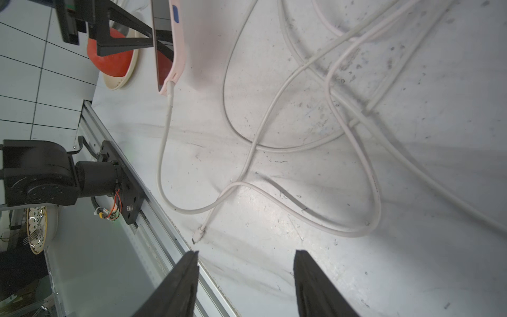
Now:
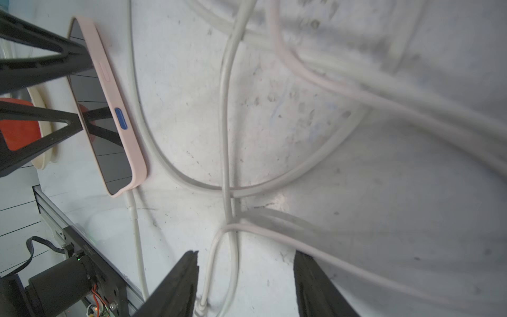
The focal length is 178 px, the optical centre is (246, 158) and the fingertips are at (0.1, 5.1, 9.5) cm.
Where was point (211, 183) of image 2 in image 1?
[252, 140]
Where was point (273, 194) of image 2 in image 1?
[289, 156]
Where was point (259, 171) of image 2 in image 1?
[286, 142]
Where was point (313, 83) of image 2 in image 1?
[332, 107]
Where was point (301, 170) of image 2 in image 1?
[310, 147]
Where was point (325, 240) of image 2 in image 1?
[308, 188]
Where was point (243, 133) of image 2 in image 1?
[285, 118]
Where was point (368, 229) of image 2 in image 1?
[332, 186]
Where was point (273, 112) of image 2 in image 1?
[307, 113]
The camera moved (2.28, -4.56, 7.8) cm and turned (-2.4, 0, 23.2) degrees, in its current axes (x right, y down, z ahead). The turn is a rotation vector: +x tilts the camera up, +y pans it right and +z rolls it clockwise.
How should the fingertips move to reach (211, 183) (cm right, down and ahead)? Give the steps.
Match in image 1: (252, 140)
Lens distortion: small
Corrected for the turn = (252, 140) rotated by (2.4, 0, -23.2) degrees = (243, 132)
Disparity in y = 132 − 183 = -51 px
Pixels from centre = 132 − 158 = -26 px
Depth = (focal length × move down − pixels from centre × move ahead) / disparity = (178 × (-4.56) − (-26) × 7.8) / (-51) = (-811.68 − (-202.8)) / (-51) = -608.88 / (-51) = 11.9 cm
Right of the camera = (x − centre x) × depth / focal length = (211 − 246) × 11.9 / 178 = -2.3 cm
Down from the camera = (y − centre y) × depth / focal length = (183 − 158) × 11.9 / 178 = 1.7 cm
Offset = (right, down, depth) − fingertips = (-2.3, 1.7, 11.9) − (0.1, 5.1, 9.5) = (-2.4, -3.4, 2.4) cm
Would the fingertips close on that exact spot? no
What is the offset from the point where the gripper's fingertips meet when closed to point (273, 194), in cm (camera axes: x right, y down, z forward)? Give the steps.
Match in image 1: (289, 156)
Lens distortion: small
Corrected for the turn = (289, 156) rotated by (2.4, 0, -23.2) degrees = (283, 132)
Disparity in y = 132 − 194 = -62 px
Pixels from centre = 132 − 158 = -26 px
Depth = (focal length × move down − pixels from centre × move ahead) / disparity = (178 × (-4.56) − (-26) × 7.8) / (-62) = (-811.68 − (-202.8)) / (-62) = -608.88 / (-62) = 9.8 cm
Right of the camera = (x − centre x) × depth / focal length = (273 − 246) × 9.8 / 178 = 1.5 cm
Down from the camera = (y − centre y) × depth / focal length = (194 − 158) × 9.8 / 178 = 2.0 cm
Offset = (right, down, depth) − fingertips = (1.5, 2.0, 9.8) − (0.1, 5.1, 9.5) = (1.4, -3.1, 0.3) cm
Would the fingertips close on that exact spot? no
